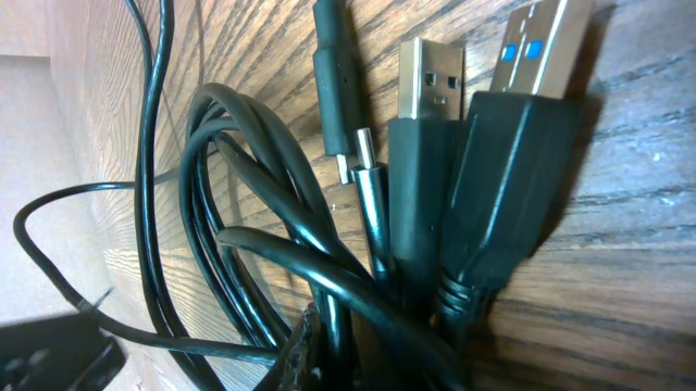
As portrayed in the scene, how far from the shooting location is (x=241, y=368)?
199mm

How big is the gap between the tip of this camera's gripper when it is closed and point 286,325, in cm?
5.1

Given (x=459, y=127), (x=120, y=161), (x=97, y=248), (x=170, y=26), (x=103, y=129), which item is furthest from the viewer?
(x=97, y=248)

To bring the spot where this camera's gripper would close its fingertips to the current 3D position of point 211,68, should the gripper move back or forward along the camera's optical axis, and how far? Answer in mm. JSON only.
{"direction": "forward", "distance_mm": 48}

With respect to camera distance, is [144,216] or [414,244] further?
[144,216]

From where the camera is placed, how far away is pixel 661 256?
0.05 meters

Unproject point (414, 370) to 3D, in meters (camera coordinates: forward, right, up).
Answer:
(0.068, 0.013, -0.034)

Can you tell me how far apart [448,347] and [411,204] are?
2.9 cm

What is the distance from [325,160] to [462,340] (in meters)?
0.06

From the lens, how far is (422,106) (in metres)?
0.06

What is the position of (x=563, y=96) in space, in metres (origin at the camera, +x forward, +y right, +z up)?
(0.049, 0.031, 0.014)

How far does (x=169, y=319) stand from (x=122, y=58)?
196 mm

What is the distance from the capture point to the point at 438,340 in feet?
0.22

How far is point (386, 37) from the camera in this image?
75mm

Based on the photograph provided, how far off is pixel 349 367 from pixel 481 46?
0.217ft

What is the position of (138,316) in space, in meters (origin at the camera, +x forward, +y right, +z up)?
(0.511, -0.302, -0.180)

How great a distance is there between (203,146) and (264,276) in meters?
0.06

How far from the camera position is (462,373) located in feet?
0.22

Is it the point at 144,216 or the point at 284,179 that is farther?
the point at 144,216

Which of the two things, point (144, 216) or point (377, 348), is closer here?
point (377, 348)

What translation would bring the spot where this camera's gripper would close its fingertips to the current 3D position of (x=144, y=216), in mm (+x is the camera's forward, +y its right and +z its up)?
(72, -95, 24)

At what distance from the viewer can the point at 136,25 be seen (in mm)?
196

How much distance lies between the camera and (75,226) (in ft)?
2.35

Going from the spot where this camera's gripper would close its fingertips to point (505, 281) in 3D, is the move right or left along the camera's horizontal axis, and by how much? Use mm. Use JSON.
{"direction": "right", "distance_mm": 28}

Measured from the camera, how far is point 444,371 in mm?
64

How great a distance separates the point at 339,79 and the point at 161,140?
181mm

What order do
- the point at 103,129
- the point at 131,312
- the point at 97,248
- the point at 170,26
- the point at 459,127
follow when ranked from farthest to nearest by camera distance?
the point at 97,248 > the point at 131,312 > the point at 103,129 > the point at 170,26 > the point at 459,127
